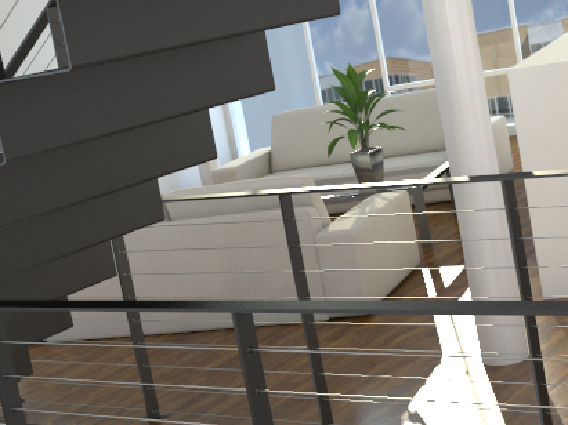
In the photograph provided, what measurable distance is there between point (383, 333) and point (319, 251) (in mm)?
435

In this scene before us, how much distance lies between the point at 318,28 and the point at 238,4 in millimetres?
6530

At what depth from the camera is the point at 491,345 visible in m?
3.80

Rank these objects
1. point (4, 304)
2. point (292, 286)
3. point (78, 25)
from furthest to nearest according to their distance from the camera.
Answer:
point (292, 286)
point (4, 304)
point (78, 25)

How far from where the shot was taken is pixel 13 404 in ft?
8.61

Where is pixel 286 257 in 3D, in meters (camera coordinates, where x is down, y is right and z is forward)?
(0.17, 0.01, 4.69)

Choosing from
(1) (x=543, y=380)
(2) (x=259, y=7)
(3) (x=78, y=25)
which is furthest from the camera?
(1) (x=543, y=380)

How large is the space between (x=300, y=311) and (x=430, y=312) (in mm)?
253

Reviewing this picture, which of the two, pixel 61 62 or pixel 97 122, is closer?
pixel 97 122

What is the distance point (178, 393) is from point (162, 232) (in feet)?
2.98

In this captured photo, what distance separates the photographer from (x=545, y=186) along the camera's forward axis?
4.35m

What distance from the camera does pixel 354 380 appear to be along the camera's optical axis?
155 inches

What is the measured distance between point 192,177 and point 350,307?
22.9ft

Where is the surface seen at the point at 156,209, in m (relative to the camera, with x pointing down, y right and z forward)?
(-0.01, -0.37, 3.54)

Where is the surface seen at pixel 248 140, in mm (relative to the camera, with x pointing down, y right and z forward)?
(-569, -281, 9573)

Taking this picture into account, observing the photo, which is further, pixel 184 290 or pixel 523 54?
pixel 523 54

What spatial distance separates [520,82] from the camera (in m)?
4.29

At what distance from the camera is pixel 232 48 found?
121 inches

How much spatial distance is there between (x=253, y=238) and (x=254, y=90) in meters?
1.63

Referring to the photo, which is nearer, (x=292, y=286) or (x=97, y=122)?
(x=97, y=122)

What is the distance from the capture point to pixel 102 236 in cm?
337

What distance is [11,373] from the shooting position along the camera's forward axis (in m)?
2.62

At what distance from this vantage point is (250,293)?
478 cm
